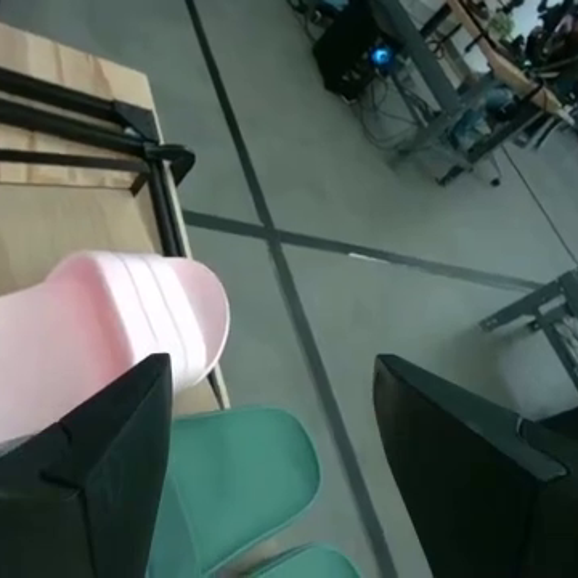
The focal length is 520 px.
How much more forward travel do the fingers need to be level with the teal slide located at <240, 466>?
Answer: Looks like 6.8 in.
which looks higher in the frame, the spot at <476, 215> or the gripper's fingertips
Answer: The spot at <476, 215> is higher in the frame.
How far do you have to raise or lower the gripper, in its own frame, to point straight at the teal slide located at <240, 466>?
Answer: Shift 6.5 in down.
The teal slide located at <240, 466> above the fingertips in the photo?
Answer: No.
